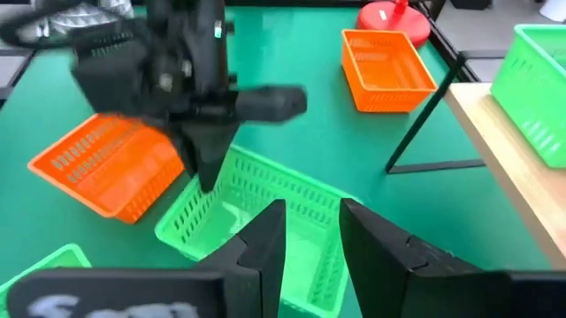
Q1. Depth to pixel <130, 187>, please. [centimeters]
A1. The estimated depth of pixel <130, 187> from the camera is 32.6 centimeters.

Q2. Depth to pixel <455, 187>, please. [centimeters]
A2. The estimated depth of pixel <455, 187> from the camera is 36.6 centimeters.

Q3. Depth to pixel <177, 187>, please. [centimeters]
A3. The estimated depth of pixel <177, 187> from the camera is 33.5 centimeters.

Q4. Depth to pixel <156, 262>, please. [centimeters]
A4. The estimated depth of pixel <156, 262> from the camera is 28.5 centimeters.

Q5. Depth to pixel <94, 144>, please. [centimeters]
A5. The estimated depth of pixel <94, 144> from the camera is 32.5 centimeters.

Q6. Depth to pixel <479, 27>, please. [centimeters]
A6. The estimated depth of pixel <479, 27> from the camera is 226.0 centimeters.

